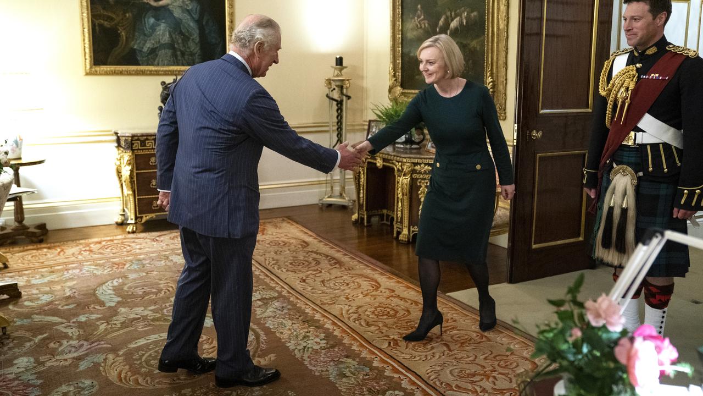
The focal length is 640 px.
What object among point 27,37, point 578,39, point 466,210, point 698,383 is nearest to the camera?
point 698,383

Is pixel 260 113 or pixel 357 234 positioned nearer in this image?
pixel 260 113

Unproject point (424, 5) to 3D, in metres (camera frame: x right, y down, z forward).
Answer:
(0.75, -1.96, 6.54)

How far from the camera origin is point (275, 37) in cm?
282

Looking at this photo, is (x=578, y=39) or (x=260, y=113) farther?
(x=578, y=39)

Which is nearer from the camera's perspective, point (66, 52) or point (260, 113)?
point (260, 113)

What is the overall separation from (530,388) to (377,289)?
301cm

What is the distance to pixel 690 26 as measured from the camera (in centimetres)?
547

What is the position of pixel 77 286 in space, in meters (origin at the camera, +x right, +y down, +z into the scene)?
(-1.93, 0.62, 4.51)

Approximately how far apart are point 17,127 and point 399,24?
13.1ft

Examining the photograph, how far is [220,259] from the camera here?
2.86 metres

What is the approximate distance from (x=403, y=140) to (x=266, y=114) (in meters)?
3.59

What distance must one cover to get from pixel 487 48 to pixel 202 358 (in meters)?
3.80

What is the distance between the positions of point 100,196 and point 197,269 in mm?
4079

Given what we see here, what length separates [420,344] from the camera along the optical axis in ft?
11.5

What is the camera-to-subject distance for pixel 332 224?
6598mm

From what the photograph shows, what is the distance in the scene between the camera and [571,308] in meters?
1.38

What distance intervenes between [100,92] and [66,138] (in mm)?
570

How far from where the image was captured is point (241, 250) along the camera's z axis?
2.87m

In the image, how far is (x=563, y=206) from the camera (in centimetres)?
476

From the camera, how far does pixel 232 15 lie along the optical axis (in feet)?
22.5

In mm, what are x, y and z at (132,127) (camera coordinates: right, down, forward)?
(-2250, -724, 6582)

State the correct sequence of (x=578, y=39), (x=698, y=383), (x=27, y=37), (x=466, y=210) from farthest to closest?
1. (x=27, y=37)
2. (x=578, y=39)
3. (x=466, y=210)
4. (x=698, y=383)
